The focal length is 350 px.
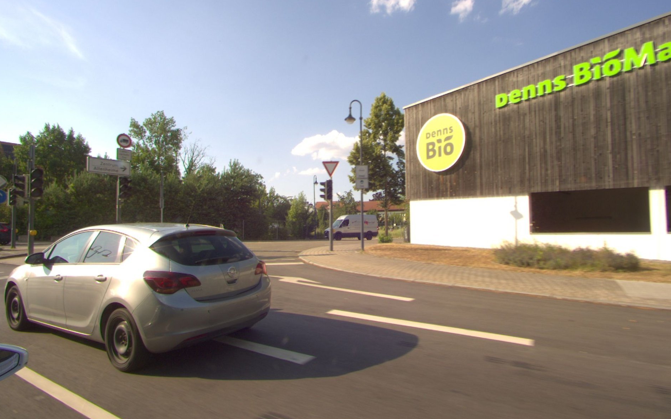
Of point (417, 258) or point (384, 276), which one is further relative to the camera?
point (417, 258)

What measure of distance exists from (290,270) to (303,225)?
27128mm

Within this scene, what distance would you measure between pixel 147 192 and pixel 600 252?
32399 mm

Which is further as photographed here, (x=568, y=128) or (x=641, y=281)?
(x=568, y=128)

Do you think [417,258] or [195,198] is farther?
[195,198]

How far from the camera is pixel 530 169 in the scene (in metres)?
15.7

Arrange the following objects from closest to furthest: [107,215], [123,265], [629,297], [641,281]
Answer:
1. [123,265]
2. [629,297]
3. [641,281]
4. [107,215]

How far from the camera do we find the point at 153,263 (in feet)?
11.2

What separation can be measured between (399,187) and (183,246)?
21195mm

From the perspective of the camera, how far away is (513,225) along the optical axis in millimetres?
16321

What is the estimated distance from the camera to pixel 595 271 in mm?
9648

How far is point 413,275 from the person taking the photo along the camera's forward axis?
368 inches

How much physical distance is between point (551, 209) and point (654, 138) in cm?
866

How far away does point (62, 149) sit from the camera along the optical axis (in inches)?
1780

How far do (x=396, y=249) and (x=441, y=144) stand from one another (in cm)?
642

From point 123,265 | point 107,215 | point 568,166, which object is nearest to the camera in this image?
point 123,265

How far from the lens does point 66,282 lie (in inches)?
160

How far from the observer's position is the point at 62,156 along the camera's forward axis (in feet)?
145

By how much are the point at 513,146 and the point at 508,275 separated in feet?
29.5

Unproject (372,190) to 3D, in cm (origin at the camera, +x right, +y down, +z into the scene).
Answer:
(248, -121, 2310)

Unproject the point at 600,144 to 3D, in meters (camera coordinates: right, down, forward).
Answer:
(10.43, -2.45, 13.71)

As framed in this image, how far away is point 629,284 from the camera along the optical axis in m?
8.05

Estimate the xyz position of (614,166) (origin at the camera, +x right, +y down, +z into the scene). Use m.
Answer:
(10.68, -1.59, 13.33)
